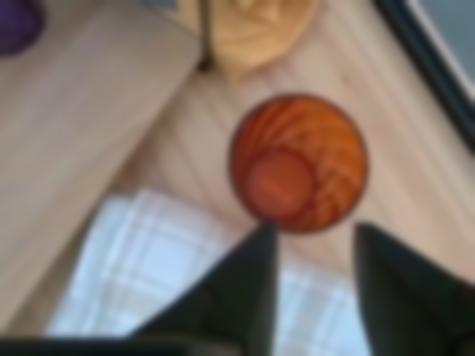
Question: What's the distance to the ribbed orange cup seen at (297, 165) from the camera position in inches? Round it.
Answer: Approximately 16 inches

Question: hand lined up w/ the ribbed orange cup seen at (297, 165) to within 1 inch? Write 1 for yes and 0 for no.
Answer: 0

